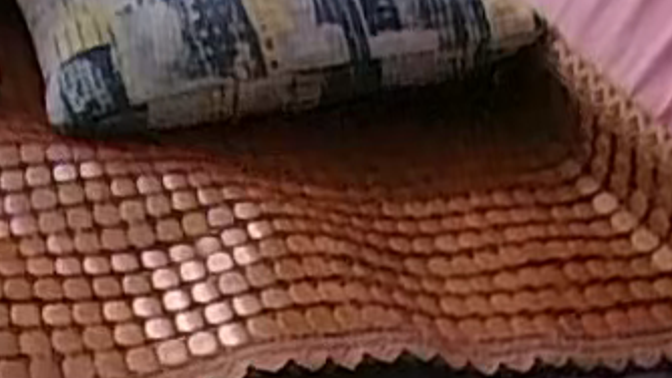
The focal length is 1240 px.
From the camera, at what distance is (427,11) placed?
3.374 ft

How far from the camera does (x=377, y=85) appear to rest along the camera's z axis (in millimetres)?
1008

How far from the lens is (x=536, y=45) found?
3.331 feet

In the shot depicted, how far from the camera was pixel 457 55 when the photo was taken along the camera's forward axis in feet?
3.358

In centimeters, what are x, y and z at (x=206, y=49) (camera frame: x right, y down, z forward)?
(-10.3, -11.1, 98.4)

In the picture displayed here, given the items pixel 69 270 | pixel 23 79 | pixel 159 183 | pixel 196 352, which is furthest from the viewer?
pixel 23 79

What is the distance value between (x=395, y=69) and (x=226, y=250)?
257mm

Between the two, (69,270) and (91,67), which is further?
(91,67)

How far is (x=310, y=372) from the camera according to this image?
0.723 metres

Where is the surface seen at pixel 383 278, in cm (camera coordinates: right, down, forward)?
(3.2, 6.0, 83.5)

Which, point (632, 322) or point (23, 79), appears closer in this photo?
point (632, 322)

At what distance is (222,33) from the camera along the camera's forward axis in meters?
0.990

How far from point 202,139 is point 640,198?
0.336 metres

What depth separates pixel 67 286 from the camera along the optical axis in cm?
78.8

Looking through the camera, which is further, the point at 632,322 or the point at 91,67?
the point at 91,67

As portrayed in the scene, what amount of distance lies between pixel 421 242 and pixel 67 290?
0.263m

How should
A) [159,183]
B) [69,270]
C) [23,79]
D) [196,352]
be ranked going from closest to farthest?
[196,352] < [69,270] < [159,183] < [23,79]

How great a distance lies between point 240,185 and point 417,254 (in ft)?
0.452

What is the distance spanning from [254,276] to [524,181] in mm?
284

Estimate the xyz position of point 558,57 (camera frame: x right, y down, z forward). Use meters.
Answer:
(0.180, -0.107, 1.014)

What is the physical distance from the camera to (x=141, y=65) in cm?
98.0

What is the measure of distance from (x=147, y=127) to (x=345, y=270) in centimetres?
23.3

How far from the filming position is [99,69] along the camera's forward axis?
97.6cm
